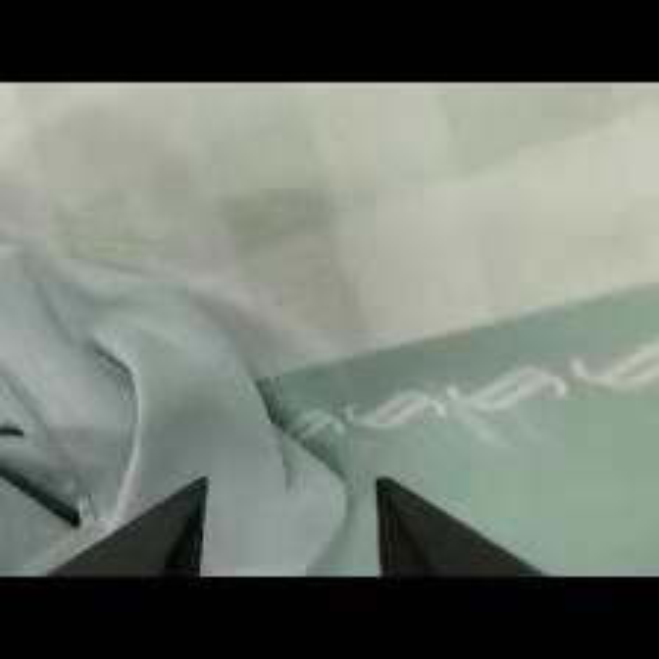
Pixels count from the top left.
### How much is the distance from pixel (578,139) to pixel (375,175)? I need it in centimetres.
5.6 centimeters.

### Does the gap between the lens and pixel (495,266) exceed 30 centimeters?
Nope.

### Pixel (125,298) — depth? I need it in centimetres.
25.7 centimeters.

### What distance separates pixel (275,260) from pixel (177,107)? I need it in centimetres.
6.5 centimeters.

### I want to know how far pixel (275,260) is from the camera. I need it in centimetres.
22.7 centimeters.

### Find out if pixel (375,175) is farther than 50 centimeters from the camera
Nope.

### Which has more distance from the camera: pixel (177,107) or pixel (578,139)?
Pixel (177,107).

